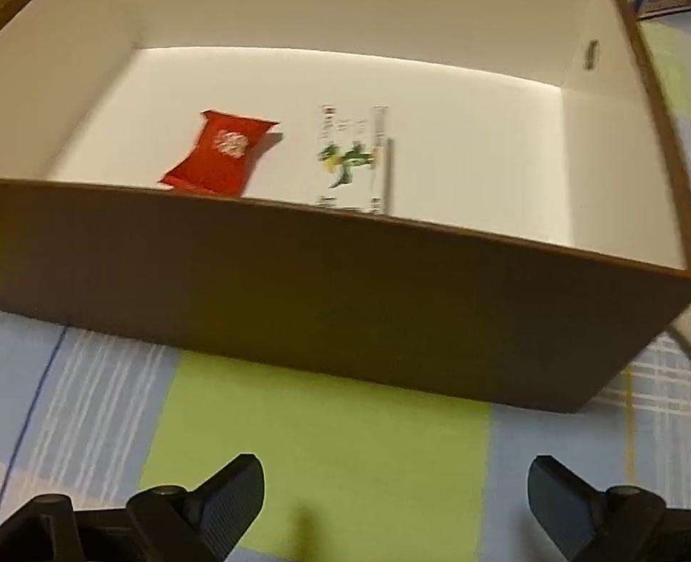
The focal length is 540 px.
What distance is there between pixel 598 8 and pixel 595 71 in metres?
0.04

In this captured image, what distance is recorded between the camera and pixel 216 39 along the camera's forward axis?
0.38 metres

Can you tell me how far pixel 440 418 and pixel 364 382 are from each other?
38 mm

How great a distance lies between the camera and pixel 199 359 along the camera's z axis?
0.809ft

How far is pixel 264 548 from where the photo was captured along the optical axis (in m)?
0.20

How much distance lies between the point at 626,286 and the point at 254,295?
0.12 m

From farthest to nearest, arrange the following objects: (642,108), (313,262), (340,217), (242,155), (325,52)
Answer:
(325,52) → (242,155) → (642,108) → (313,262) → (340,217)

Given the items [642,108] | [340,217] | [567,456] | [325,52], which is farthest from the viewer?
[325,52]

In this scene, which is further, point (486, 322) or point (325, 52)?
point (325, 52)

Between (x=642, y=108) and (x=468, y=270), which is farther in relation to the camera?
(x=642, y=108)

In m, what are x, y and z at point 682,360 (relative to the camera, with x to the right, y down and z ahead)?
(0.177, 0.039, 0.239)

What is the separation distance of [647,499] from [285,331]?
0.15 metres

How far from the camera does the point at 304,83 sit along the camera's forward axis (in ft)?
1.16

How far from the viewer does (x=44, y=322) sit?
0.856 feet

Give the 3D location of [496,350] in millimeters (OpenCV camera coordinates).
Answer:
(55, 25, 187)

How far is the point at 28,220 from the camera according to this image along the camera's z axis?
0.560ft

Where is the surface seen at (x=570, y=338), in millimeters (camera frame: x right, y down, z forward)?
(75, 18, 168)

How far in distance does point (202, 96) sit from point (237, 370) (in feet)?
0.68

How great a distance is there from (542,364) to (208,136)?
0.708 ft

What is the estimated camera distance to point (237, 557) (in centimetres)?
19.7

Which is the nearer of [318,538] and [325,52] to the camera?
[318,538]

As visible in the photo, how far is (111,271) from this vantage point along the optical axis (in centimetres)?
19.3

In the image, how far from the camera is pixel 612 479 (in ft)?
0.68
